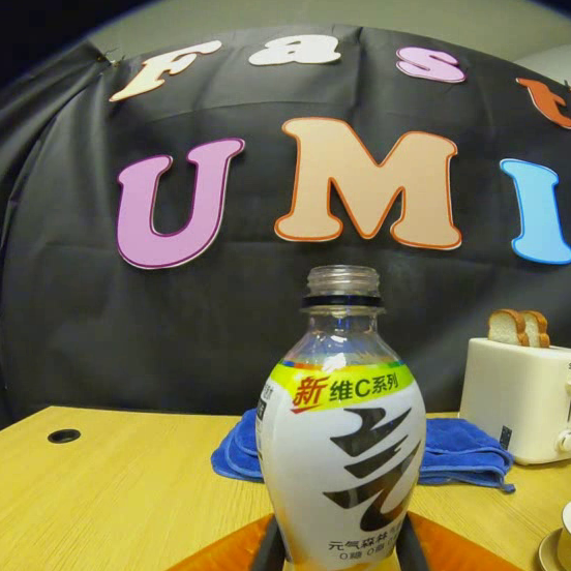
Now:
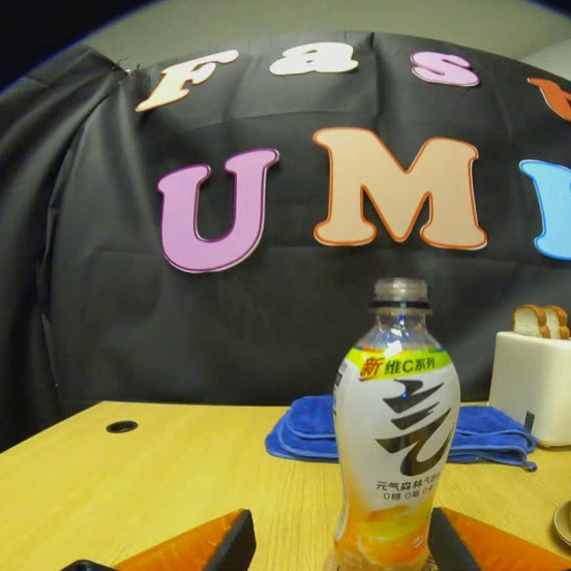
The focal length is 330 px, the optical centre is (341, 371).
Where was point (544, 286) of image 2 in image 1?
[521, 290]
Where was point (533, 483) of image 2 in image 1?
[511, 508]
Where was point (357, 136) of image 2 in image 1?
[329, 126]
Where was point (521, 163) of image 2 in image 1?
[502, 162]
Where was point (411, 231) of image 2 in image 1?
[380, 227]
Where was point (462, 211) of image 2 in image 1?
[437, 209]
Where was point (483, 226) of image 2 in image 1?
[458, 224]
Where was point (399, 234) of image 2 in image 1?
[367, 230]
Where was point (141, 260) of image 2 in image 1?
[95, 255]
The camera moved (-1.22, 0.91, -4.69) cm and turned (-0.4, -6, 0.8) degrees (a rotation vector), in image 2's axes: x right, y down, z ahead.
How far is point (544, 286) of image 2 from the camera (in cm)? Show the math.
In image 1: (521, 290)
Lens distortion: too large to triangulate
Estimated depth ≈ 60.7 cm
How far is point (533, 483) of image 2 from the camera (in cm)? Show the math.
In image 1: (511, 508)
Lens distortion: too large to triangulate
Estimated depth ≈ 29.5 cm
